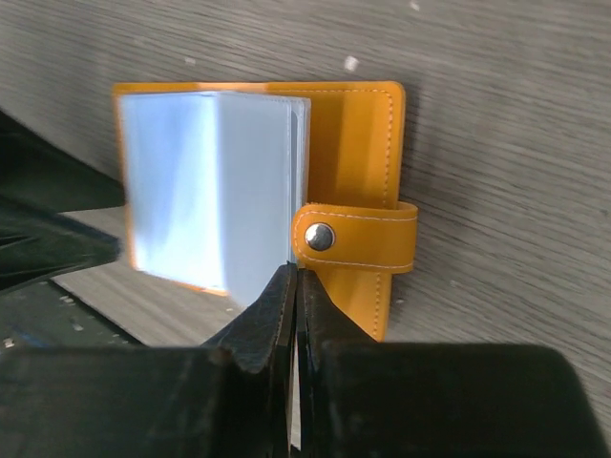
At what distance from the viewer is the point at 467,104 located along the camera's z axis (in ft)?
0.468

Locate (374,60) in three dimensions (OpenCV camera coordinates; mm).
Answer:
(26, -63, 153)

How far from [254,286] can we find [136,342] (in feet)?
0.431

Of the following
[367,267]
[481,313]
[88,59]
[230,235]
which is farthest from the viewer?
[88,59]

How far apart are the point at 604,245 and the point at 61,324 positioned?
33.0 cm

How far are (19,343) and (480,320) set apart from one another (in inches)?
13.86

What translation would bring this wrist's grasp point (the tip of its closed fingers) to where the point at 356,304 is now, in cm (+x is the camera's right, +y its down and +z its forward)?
(2.3, 1.1, 0.4)

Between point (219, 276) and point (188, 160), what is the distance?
0.056 m

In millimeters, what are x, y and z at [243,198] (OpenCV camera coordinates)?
(-26, -13, 172)

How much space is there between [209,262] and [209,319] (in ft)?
0.146

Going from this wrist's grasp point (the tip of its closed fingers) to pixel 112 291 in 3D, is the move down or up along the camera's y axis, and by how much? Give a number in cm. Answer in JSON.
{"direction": "down", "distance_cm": 2.3}

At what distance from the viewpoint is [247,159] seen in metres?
0.165

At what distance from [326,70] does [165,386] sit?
152 millimetres

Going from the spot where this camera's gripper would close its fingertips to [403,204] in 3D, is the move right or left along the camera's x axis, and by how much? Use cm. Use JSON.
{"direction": "right", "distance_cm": 4.0}

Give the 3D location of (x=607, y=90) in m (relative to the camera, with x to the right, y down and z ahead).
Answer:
(0.091, -0.042, 0.124)

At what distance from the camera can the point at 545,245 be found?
0.141m

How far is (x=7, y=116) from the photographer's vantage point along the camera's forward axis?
0.636 ft

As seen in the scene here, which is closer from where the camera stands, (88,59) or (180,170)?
(180,170)

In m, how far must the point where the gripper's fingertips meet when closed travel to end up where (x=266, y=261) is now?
0.024

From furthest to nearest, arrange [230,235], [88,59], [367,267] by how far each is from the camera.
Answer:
[88,59] → [230,235] → [367,267]

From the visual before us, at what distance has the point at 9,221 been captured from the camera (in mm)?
165

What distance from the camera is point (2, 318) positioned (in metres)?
0.338

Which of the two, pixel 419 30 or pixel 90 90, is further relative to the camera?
pixel 90 90

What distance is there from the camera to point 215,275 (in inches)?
7.79

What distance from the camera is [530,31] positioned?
12.9 cm

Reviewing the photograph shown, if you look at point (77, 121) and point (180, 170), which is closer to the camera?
point (180, 170)

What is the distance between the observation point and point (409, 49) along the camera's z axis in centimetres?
14.7
